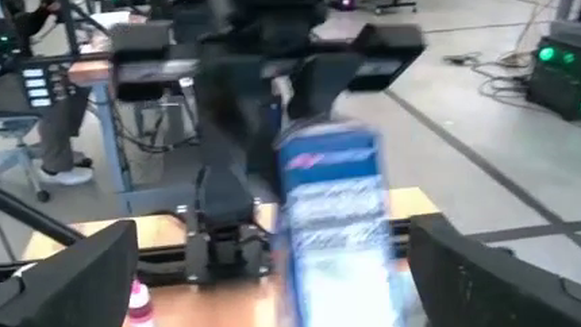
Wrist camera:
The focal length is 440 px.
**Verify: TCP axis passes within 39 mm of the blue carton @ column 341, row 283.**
no

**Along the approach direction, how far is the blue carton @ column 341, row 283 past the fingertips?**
0.046 m

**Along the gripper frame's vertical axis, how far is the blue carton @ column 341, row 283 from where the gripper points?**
down by 0.045 m

